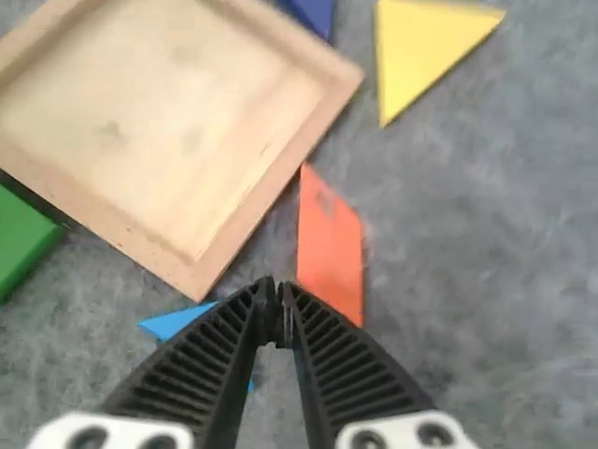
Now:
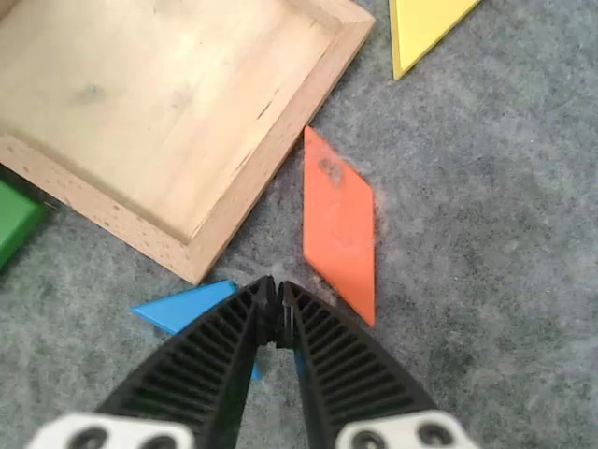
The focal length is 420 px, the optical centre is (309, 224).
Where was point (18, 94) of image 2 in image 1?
[46, 128]
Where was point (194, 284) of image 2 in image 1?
[197, 302]
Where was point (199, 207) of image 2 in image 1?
[204, 231]
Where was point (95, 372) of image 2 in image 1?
[100, 383]
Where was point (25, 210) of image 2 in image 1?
[44, 230]
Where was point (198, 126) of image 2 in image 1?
[206, 161]
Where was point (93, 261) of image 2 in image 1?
[104, 279]
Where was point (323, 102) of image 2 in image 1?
[318, 143]
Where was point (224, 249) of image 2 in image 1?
[225, 270]
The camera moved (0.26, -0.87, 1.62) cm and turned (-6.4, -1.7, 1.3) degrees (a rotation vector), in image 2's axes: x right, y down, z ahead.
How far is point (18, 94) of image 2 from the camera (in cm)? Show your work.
In image 1: (46, 128)
Lens distortion: small
With the camera's turn undone = (46, 128) rotated by (6.4, 1.7, -1.3) degrees = (52, 85)
Shift in x = 52 - 18 = 34 px
Pixels from centre = 52 - 309 = -257 px
Depth = (focal length * move right - pixels from centre * move ahead) / shift = (420 * 0.26 - (-257) * 1.62) / 34 = (109.2 - (-416.34)) / 34 = 525.54 / 34 = 15.5 cm
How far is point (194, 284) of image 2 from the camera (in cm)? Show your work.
In image 1: (197, 302)
Lens distortion: small
With the camera's turn undone = (197, 302) rotated by (6.4, 1.7, -1.3) degrees = (213, 256)
Shift in y = 256 - 284 = -28 px
Pixels from centre = 256 - 224 = 32 px
Depth = (focal length * move down - pixels from centre * move ahead) / shift = (420 * (-0.87) - 32 * 1.62) / (-28) = (-365.4 - 51.84) / (-28) = -417.24 / (-28) = 14.9 cm
